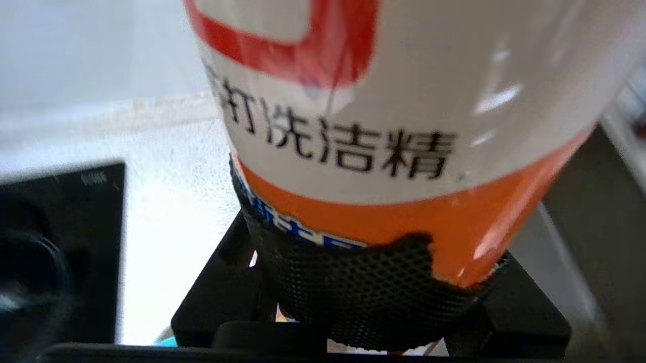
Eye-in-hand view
Looking at the surface at column 645, row 120 and the surface at column 49, row 237, the camera sits closer to the surface at column 49, row 237.
The estimated distance from the surface at column 645, row 120 to the surface at column 179, row 53 is 76.8 cm.
From the viewpoint of this photo, the surface at column 179, row 53 is 44.1 cm away.
From the lens, the surface at column 538, row 233 is about 71.2 cm away.
The surface at column 600, row 265 is at a depth of 62.4 cm.
